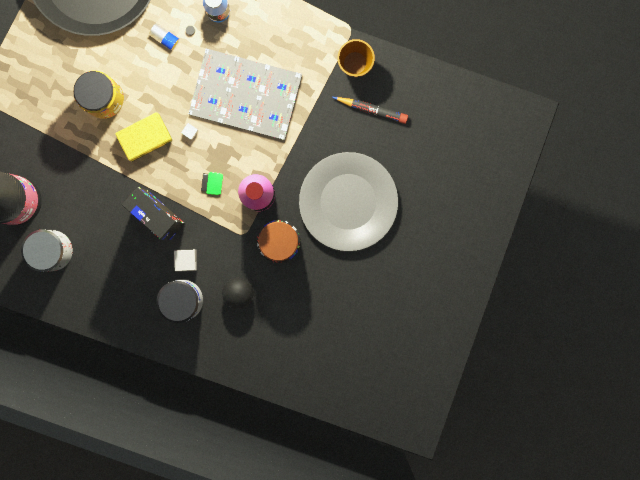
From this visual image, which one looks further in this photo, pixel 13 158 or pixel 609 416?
pixel 609 416

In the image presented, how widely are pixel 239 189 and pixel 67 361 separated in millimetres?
563

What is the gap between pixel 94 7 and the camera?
2879mm

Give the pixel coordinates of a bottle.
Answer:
[256,192]

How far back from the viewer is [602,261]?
3.57m

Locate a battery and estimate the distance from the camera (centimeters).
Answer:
(163,36), 285.6 centimeters

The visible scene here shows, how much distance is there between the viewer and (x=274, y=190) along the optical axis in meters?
2.85

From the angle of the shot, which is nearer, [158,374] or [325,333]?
[325,333]

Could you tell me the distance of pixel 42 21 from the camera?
288.2 cm

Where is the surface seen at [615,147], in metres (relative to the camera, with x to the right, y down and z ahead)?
(0.665, -0.208, 3.570)

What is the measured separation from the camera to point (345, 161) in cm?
286.8

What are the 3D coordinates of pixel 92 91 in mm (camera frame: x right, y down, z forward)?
(-393, -257, 2743)

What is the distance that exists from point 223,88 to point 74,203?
34.2 centimetres

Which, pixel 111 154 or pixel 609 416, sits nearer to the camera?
pixel 111 154

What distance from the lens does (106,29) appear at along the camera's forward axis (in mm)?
2849

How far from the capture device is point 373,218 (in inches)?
113.19

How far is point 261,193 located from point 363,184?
0.829ft

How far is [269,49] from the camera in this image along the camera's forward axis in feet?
9.46

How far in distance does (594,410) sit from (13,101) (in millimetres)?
1499
